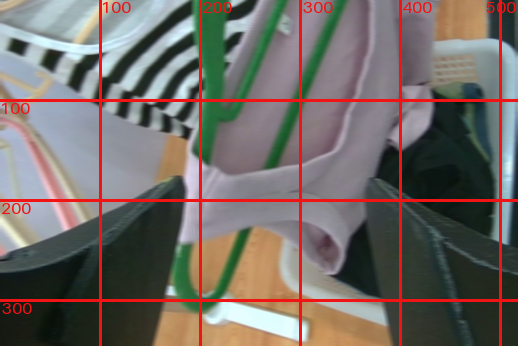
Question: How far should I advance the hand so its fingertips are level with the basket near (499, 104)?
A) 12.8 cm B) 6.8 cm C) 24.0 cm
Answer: C

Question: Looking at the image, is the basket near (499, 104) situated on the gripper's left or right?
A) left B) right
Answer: B

